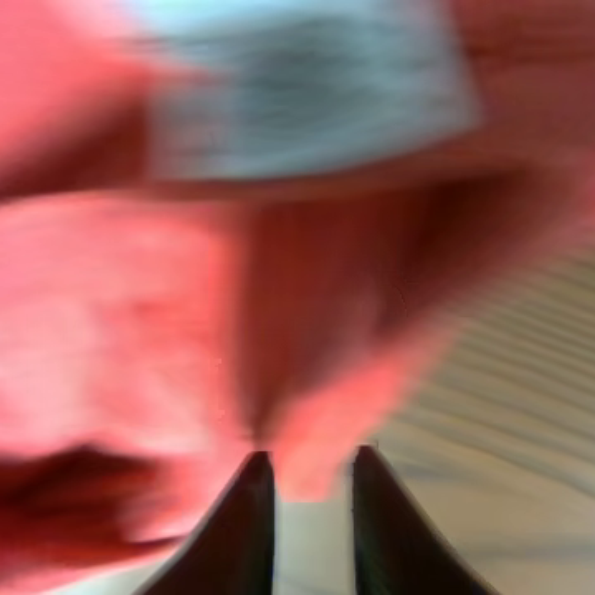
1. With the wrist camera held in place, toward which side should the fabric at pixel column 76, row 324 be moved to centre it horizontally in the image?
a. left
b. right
b
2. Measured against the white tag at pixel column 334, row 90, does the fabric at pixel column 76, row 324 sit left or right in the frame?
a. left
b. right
a
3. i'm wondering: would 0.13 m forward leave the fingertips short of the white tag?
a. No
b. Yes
a
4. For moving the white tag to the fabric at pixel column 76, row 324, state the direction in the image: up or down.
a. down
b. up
a
